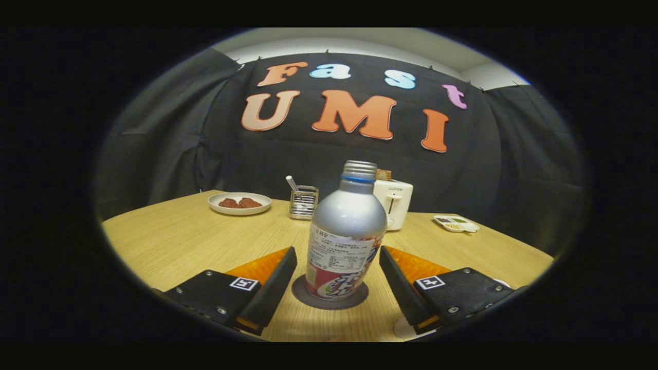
the bottle near 346,234 camera depth ... 129 mm.
the white toaster near 394,202-the dark grey coaster near 308,298 closer to camera ... The dark grey coaster.
the white plate near 240,202 distance to camera ... 479 mm.
point 373,244 depth from viewpoint ... 138 mm.
distance camera to point 253,215 ... 447 mm.
point 315,153 z distance from camera ... 739 mm.
Euclidean the dark grey coaster near 308,298–point 315,153 ... 674 mm.
point 232,171 depth from viewpoint ... 799 mm.
